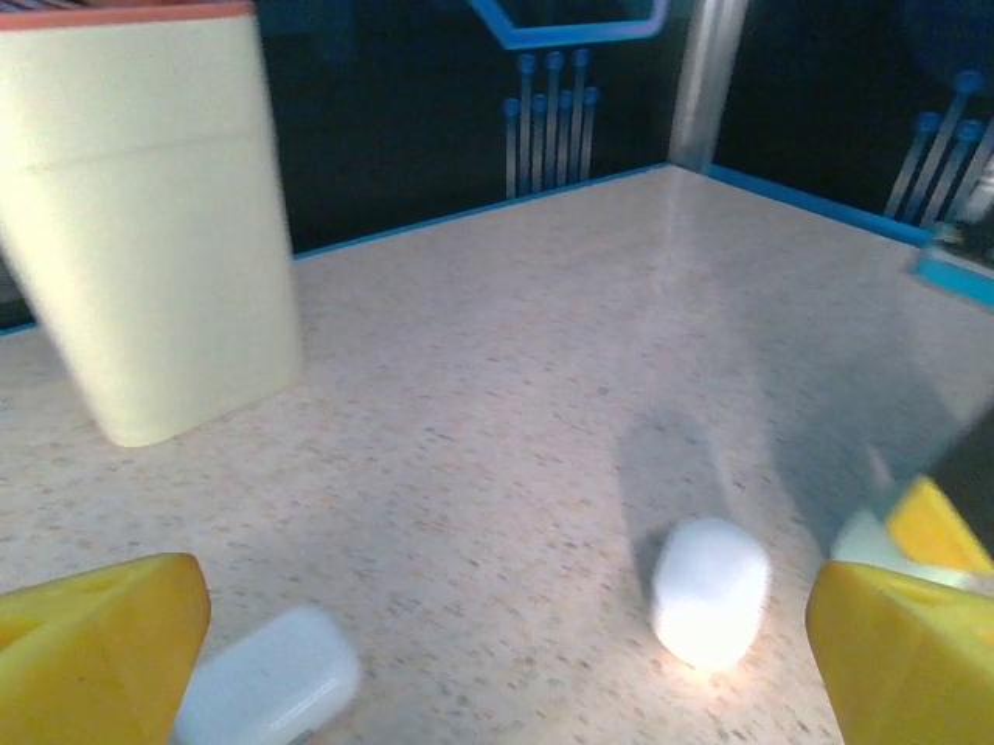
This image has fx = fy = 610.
### In the frame, is the white rounded charging case at pixel (710, 590) to the right or to the left of the cream holder at pixel (148, 218)?
right

### Is the white rounded charging case at pixel (710, 590) narrow enough to fit between fingers with a 6.4 centimetres opening? Write 1 for yes and 0 for no.
1

### In this photo, which way must the white rounded charging case at pixel (710, 590) travel vertically to reach the cream holder at pixel (148, 218): up or down?
up

